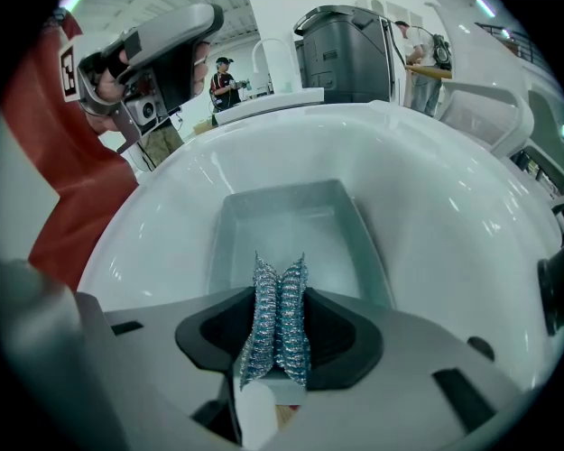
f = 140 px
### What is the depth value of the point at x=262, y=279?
It's 91 millimeters away.

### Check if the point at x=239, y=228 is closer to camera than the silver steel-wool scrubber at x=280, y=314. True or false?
false

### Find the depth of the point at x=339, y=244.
It's about 164 millimeters away.

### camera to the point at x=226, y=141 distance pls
I'd estimate 174 millimeters.

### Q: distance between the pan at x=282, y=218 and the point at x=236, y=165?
Best guess: 105 millimeters.

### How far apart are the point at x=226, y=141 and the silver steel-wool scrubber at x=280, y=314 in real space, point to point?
Around 220 millimeters, point to point.

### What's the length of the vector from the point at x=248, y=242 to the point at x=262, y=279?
They're about 102 millimeters apart.

